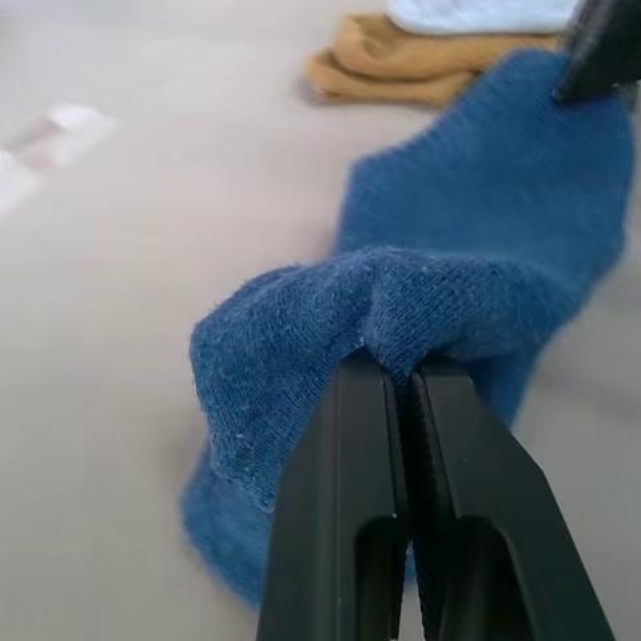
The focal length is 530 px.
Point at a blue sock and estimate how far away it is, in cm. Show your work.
Location: (481, 233)
Edge pixels: (191, 539), (620, 103)
Size in the image = √((620 − 191)² + (539 − 103)²) = 612 px
Physical size ≈ 17.5 cm
Depth = focal length × physical size ÷ size in the image = 530 × 17.5 ÷ 612 = 15.2 cm
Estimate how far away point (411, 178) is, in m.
0.174
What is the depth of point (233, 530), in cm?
12.4
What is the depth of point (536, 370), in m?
0.147
